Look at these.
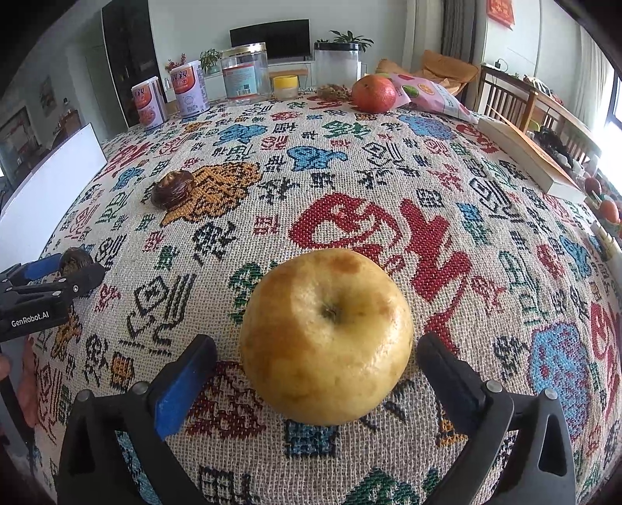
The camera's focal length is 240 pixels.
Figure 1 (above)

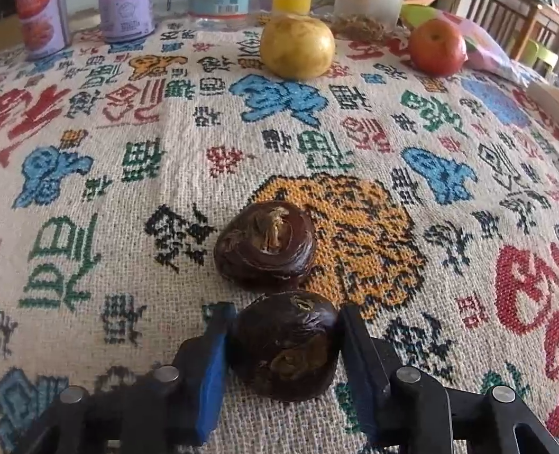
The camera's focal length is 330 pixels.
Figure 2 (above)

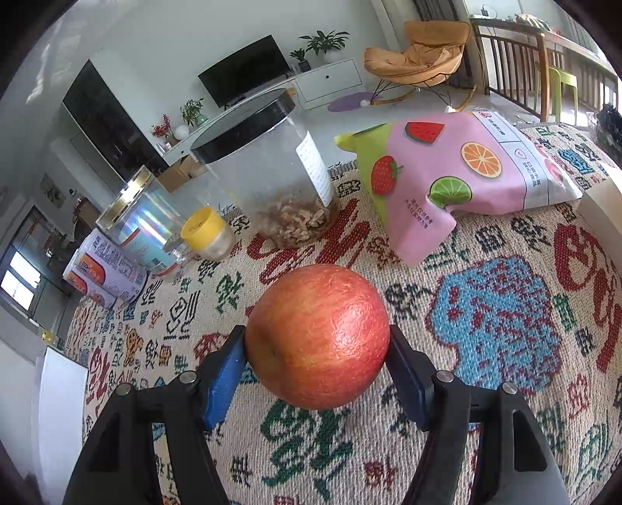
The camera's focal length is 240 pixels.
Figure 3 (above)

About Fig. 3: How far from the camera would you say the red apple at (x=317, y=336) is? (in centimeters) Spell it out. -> Eight centimetres.
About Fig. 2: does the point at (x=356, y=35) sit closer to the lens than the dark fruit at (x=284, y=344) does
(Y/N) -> N.
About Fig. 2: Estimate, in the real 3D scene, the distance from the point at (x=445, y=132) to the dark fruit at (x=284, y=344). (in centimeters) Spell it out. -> Twenty-two centimetres.
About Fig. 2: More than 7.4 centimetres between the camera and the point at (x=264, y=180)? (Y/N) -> Y.
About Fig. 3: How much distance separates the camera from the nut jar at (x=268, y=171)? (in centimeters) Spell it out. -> Sixteen centimetres.
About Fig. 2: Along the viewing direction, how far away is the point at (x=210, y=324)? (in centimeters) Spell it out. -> Ten centimetres.
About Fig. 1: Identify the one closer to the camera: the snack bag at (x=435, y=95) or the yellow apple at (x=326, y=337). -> The yellow apple.
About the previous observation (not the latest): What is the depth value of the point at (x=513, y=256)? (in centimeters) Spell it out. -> Sixteen centimetres.
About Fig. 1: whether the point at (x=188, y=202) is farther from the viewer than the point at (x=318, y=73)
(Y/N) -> N.
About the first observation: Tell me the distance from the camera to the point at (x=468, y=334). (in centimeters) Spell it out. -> Eleven centimetres.
